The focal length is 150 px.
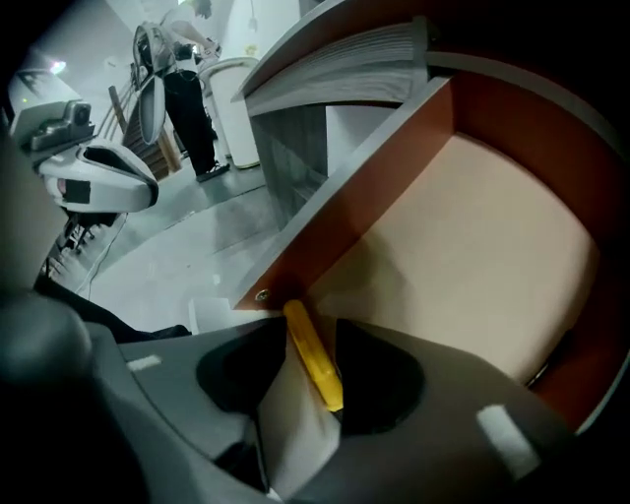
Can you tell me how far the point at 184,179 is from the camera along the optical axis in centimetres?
103.9

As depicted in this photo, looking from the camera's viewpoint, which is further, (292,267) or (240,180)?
(240,180)

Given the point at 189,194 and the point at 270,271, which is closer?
the point at 270,271

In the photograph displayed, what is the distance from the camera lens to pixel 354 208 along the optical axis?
89 mm

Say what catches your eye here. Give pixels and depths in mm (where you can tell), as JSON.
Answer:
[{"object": "screwdriver", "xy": [317, 365]}, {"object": "open drawer", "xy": [374, 187], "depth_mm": 84}]

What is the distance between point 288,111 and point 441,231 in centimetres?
71.3

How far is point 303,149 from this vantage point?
63.2 cm

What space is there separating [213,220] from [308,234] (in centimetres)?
80.5

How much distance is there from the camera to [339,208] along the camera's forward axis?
0.08 meters

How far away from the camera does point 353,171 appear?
2.80 inches

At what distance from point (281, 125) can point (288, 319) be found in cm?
71.1

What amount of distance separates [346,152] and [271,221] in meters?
0.56

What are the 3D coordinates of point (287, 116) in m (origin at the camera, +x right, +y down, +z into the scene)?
(-0.107, -0.557, 0.496)

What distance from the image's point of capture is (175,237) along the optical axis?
616 mm

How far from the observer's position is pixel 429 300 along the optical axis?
83 millimetres

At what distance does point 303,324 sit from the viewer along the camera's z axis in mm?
104

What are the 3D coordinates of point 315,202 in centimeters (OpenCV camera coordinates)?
(0.1, -2.6, 8.0)
